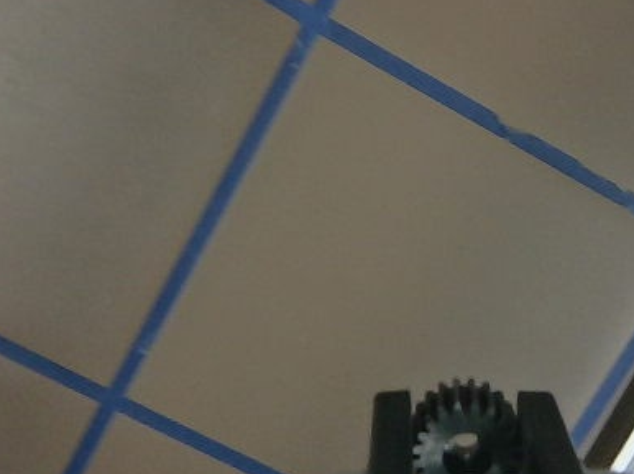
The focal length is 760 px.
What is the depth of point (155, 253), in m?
0.41
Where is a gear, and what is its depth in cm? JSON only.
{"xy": [464, 423], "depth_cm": 14.1}
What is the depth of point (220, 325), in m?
0.42
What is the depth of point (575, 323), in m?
0.42
